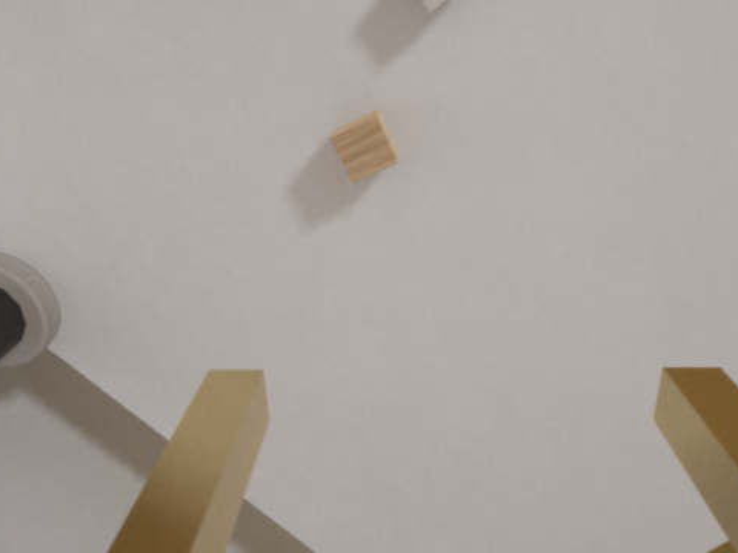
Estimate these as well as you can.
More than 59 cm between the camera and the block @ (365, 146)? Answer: nope
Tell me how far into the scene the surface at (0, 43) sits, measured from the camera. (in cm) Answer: The surface at (0, 43) sits about 38.5 cm away.
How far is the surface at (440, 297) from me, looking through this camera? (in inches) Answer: Approximately 17.4 in.
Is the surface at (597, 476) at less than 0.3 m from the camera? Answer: nope
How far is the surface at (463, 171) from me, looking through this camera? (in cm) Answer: About 40.4 cm from the camera.
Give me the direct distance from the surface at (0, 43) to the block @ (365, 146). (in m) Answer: I'd say 0.242 m.
